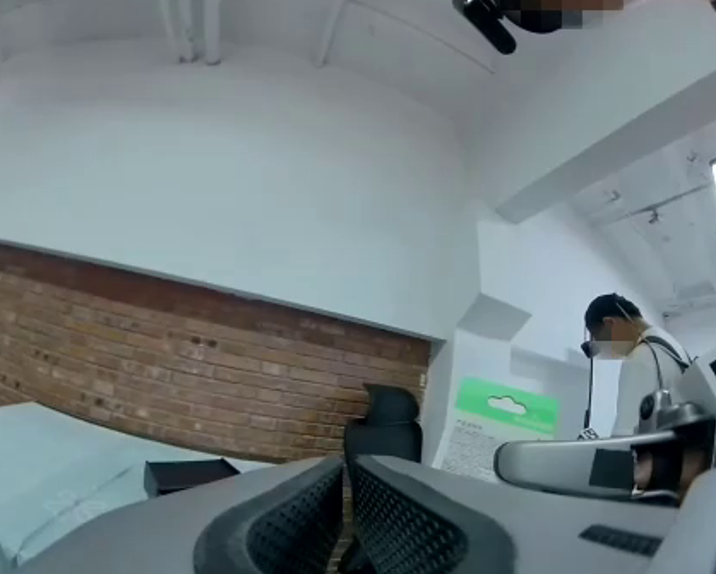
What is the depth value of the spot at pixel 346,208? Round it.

122 centimetres

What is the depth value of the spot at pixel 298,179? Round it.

117 centimetres

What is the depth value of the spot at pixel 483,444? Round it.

14 centimetres

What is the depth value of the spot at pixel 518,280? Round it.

123 centimetres

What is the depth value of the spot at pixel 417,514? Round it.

6 centimetres

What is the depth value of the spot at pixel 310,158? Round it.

123 centimetres

